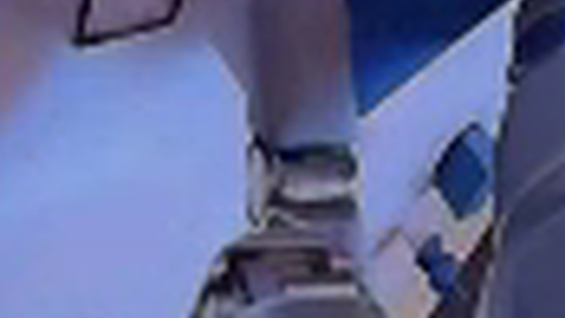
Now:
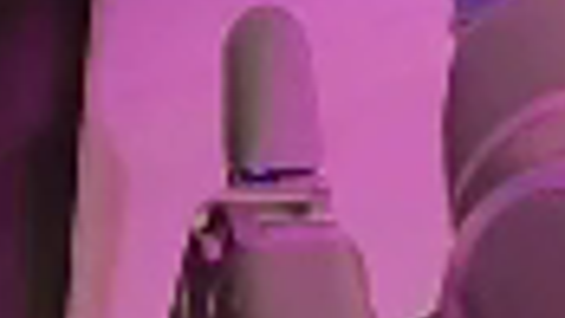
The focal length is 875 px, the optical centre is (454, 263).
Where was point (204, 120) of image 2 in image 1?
out of view
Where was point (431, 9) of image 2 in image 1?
out of view
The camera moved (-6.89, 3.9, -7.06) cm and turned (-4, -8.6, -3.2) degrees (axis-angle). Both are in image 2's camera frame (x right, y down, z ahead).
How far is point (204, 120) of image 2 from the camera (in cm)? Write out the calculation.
Match in image 1: out of view, so can't triangulate
Estimated depth: about 19.4 cm
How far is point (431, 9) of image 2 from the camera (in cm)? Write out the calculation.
Match in image 1: out of view, so can't triangulate
Estimated depth: about 22.4 cm
